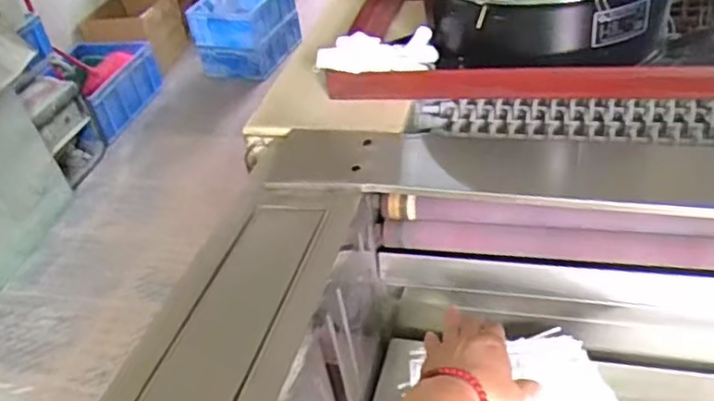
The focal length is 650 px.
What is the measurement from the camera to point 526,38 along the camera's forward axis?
0.797 meters

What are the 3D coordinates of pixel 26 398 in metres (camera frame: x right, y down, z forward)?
(-0.947, 0.568, 1.849)

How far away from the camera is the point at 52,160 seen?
233.2 cm

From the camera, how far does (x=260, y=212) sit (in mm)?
669

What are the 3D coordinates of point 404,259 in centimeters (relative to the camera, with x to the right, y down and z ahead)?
(5.4, 6.6, 72.8)

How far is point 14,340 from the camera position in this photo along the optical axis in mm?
1952

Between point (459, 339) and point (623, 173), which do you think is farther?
point (623, 173)

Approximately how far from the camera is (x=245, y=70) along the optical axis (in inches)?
113.21

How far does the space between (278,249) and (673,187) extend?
474 mm

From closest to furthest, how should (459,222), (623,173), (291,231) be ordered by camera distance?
(291,231), (459,222), (623,173)

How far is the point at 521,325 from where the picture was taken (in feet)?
2.510

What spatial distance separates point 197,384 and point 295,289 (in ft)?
0.374

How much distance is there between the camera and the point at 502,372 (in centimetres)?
54.1

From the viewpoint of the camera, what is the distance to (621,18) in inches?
28.62

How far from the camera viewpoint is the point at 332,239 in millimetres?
614

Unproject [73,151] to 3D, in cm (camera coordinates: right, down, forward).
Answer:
(-111.7, -19.1, 254.2)

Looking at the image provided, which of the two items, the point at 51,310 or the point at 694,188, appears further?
the point at 51,310

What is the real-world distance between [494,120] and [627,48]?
18.3 cm

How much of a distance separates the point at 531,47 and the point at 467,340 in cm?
41.1

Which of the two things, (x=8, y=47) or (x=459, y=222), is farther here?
(x=8, y=47)

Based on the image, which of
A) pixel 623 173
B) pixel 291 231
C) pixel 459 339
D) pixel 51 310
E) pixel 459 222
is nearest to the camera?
pixel 459 339

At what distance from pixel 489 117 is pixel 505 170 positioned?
7.7 centimetres

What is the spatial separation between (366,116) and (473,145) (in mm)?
153
